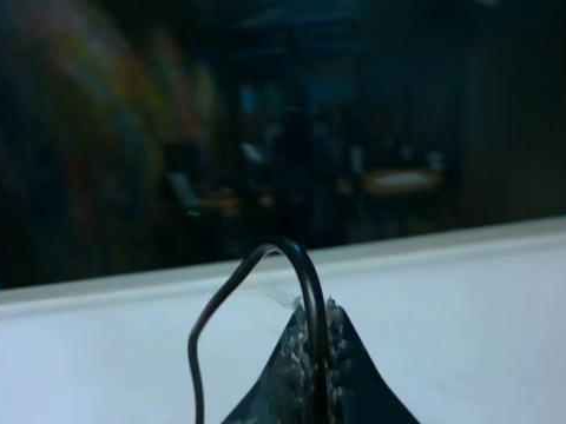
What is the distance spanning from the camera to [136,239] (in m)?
0.611

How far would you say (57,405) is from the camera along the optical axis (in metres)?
0.613

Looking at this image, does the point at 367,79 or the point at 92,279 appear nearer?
the point at 367,79

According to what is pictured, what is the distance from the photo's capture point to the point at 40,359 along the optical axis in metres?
0.596

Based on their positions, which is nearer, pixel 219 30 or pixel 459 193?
pixel 219 30

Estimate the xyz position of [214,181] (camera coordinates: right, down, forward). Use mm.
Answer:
(-103, -45, 586)

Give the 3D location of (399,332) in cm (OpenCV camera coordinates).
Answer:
(17.6, 18.2, 56.6)

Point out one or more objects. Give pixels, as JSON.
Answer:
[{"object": "black cord", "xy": [291, 252]}]

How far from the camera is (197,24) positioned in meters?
0.530

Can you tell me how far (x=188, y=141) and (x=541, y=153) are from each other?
53.7cm

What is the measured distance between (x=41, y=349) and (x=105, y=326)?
0.105 meters

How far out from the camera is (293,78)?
54.5cm

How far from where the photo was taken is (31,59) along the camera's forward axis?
0.546 meters

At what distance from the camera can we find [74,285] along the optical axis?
0.600 meters

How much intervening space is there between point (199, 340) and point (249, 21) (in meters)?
0.464

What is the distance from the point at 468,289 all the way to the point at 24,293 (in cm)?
67.2

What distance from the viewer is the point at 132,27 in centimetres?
53.2
